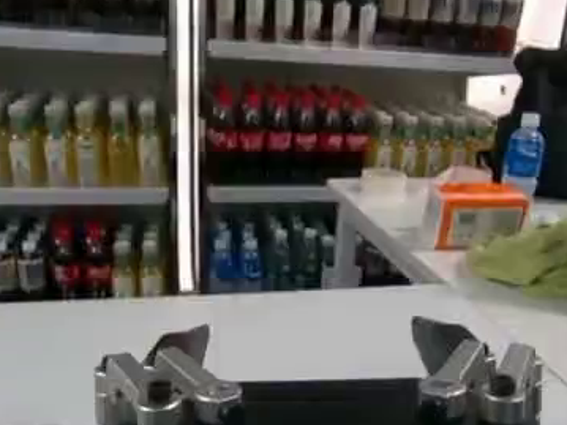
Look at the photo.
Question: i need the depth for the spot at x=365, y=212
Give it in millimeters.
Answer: 1004 mm.

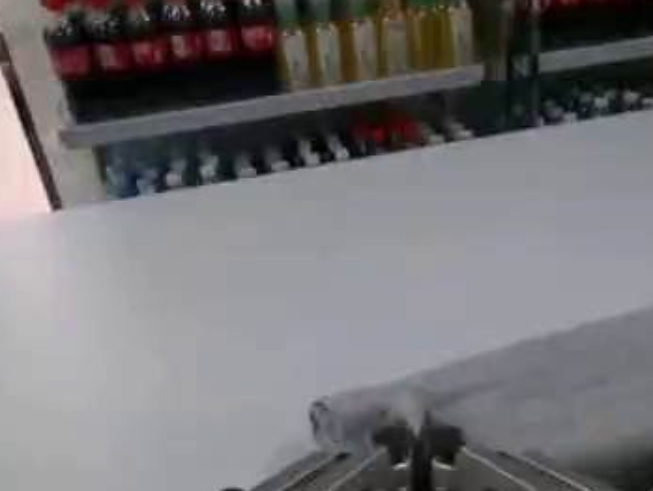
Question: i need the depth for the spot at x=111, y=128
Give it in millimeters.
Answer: 1265 mm.

